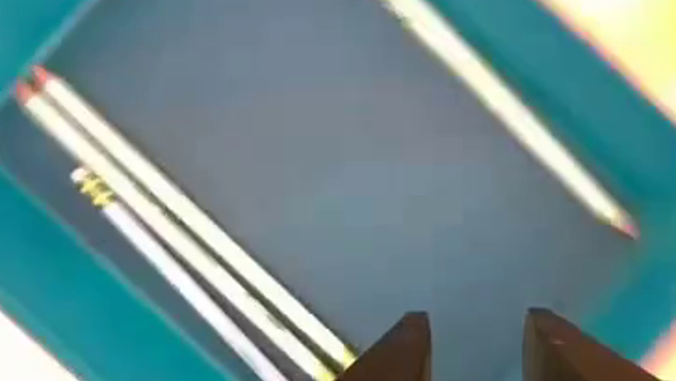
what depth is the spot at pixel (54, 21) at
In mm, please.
The spot at pixel (54, 21) sits about 255 mm away.
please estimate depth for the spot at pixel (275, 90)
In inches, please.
10.0 in.
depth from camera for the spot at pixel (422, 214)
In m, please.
About 0.247 m.
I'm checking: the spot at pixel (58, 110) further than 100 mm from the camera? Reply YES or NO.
YES.
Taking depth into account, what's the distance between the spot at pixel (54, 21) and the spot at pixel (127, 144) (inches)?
It comes to 2.1 in.
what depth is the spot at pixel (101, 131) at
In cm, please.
Looks like 25.8 cm.
